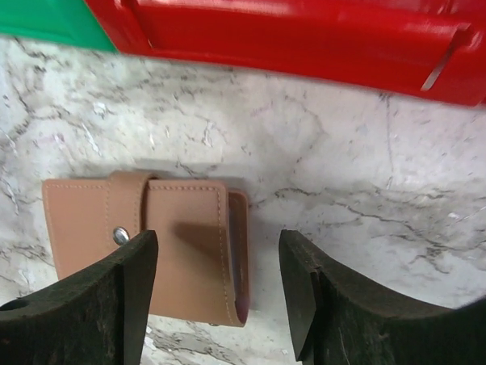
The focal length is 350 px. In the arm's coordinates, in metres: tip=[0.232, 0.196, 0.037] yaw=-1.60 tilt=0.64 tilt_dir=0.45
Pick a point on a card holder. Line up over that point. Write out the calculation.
Card holder: pixel (98, 209)
Where the gripper would land: (222, 232)
Offset right in the picture ~ -0.065 m
Offset up in the picture ~ 0.003 m
Picture right, in the arm's axes = (cos(yaw), sin(yaw)) = (cos(-1.60), sin(-1.60)) = (-0.029, -1.000)
Picture up, in the arm's axes = (-sin(yaw), cos(yaw)) = (1.000, -0.029)
Move = offset right * picture right + offset up * picture up = -0.065 * (-0.029, -1.000) + 0.003 * (1.000, -0.029) = (0.005, 0.065) m
New position = tip + move = (0.232, 0.196) + (0.005, 0.065) = (0.237, 0.261) m
Length of the move = sqrt(0.005**2 + 0.065**2) = 0.065 m
Already lined up (within 0.02 m)? 0.065 >= 0.02, so no
